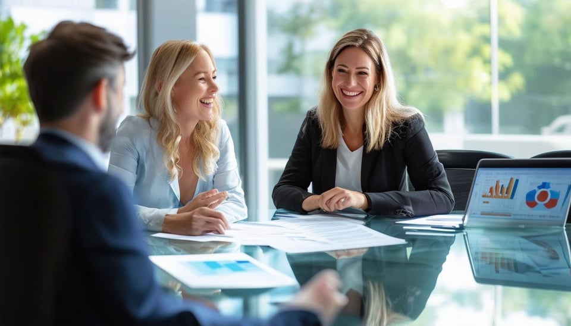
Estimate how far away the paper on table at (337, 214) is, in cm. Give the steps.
Endpoints: (274, 212), (368, 216)
Actual span ≈ 23.8 cm
Span in the image = sqrt((368 - 274)^2 + (216 - 212)^2) = 94 px
Focal length ≈ 1220 px
Depth = focal length * actual span / span in the image = 1220 * 23.8 / 94 = 308.9 cm
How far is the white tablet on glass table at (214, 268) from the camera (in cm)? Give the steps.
Endpoints: (149, 257), (296, 283)
Actual span ≈ 29.4 cm
Span in the image = sqrt((296 - 149)^2 + (283 - 257)^2) = 149 px
Depth = focal length * actual span / span in the image = 1220 * 29.4 / 149 = 240.7 cm
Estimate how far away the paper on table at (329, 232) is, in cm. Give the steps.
Endpoints: (269, 245), (396, 237)
Actual span ≈ 28.4 cm
Span in the image = sqrt((396 - 269)^2 + (245 - 237)^2) = 127 px
Depth = focal length * actual span / span in the image = 1220 * 28.4 / 127 = 272.8 cm
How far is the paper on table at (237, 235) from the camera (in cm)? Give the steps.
Endpoints: (153, 234), (303, 234)
Actual span ≈ 34.3 cm
Span in the image = 303 - 153 = 150 px
Depth = focal length * actual span / span in the image = 1220 * 34.3 / 150 = 279.0 cm
